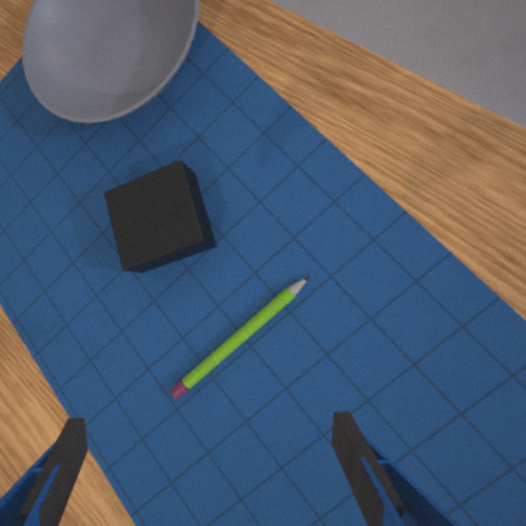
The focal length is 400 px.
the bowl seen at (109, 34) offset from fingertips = 8 cm left, then 20 cm up, then 26 cm forward
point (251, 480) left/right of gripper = right
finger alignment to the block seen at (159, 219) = 3 cm left, then 5 cm up
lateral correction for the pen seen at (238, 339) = right
